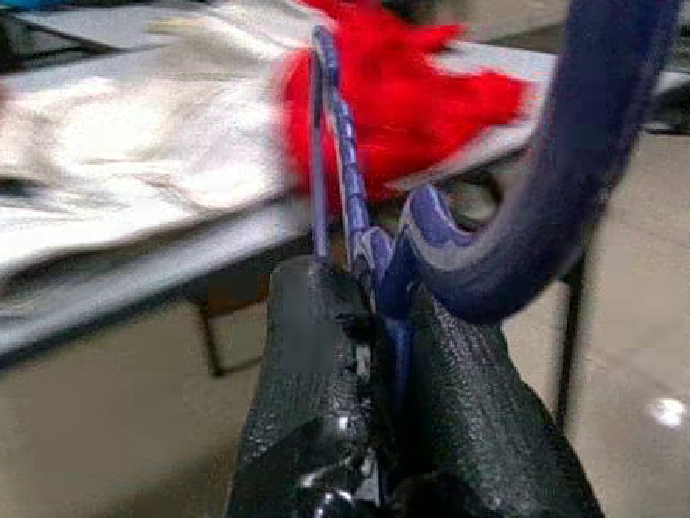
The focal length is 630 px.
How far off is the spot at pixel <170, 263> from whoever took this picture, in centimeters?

It's 33.7 cm away.

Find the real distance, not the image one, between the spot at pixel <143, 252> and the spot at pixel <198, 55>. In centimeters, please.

About 24.7 cm apart.

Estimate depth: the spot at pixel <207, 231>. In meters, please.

About 0.368 m.

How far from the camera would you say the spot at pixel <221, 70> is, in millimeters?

It's roughly 500 mm from the lens.

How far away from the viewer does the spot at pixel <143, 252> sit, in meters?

0.346 m or so.

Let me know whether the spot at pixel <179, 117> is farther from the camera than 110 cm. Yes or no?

No

